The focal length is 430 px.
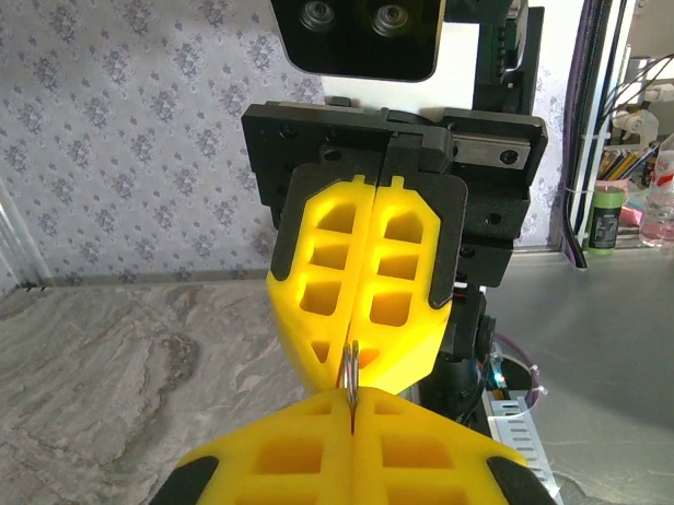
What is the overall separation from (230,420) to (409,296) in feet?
1.50

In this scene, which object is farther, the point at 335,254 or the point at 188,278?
the point at 188,278

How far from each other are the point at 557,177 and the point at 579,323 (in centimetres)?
25.0

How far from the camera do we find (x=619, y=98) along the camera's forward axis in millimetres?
609

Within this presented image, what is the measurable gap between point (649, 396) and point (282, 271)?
0.53 meters

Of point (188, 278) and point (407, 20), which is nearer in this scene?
point (407, 20)

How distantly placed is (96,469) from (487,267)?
0.49 meters

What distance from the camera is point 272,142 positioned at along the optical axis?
0.484 ft

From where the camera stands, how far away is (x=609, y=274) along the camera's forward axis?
26.36 inches

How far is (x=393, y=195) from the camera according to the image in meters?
0.12

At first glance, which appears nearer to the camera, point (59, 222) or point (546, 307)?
point (546, 307)

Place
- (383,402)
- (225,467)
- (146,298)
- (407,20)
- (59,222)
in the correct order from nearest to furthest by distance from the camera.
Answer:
(225,467)
(383,402)
(407,20)
(146,298)
(59,222)

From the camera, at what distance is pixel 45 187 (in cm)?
78.4

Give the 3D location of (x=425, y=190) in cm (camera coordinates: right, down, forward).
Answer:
(2.6, -1.8, 12.5)

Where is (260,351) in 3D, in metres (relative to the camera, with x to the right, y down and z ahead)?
(-0.106, 0.138, 0.600)

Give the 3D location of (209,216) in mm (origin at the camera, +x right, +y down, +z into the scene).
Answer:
(-234, -65, 792)

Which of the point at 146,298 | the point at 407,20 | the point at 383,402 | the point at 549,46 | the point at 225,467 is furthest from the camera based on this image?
the point at 146,298

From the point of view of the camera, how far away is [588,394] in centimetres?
48.4

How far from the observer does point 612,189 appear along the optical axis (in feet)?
2.25

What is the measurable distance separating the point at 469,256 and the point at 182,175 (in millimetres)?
685

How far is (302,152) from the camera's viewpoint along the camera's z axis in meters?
0.15

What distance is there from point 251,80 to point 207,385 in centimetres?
45.5

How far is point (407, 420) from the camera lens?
2.93 inches
